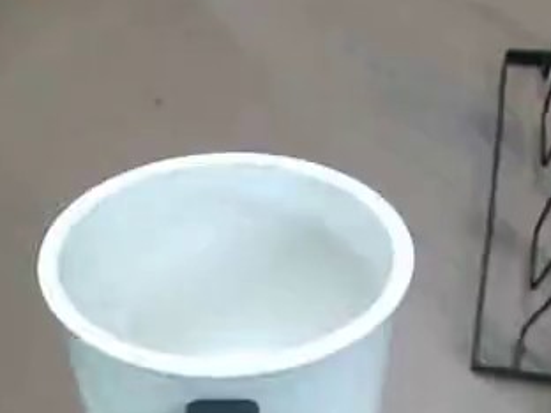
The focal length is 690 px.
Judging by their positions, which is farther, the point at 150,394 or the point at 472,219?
the point at 472,219

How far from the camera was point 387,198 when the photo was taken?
451mm

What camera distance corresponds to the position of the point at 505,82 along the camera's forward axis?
48.2 centimetres

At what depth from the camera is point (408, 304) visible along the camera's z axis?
415mm

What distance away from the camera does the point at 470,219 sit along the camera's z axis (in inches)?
17.22

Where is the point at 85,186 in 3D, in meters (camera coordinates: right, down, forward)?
(-0.133, -0.013, 0.484)

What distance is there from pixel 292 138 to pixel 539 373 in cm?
22.2

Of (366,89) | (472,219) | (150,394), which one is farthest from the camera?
(366,89)

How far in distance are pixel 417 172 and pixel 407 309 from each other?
0.318 ft

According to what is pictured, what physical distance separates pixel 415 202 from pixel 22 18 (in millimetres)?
350

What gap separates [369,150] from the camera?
470 mm

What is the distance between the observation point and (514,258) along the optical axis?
0.422m

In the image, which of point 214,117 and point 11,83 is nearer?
point 214,117

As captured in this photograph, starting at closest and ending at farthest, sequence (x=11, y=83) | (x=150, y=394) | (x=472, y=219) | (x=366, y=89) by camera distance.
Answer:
(x=150, y=394) → (x=472, y=219) → (x=366, y=89) → (x=11, y=83)

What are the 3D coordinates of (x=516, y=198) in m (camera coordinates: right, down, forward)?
(0.154, -0.004, 0.440)

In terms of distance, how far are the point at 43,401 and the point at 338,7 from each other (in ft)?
1.148

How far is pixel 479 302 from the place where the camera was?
0.407 meters

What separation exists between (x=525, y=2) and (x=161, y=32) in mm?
269

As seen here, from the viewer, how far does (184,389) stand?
130 millimetres

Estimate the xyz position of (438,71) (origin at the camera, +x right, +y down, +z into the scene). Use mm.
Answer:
(115, -93, 493)

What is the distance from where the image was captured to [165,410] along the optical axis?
134 mm

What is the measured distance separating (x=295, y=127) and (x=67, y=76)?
0.183 metres

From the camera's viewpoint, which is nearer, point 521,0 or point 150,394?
point 150,394
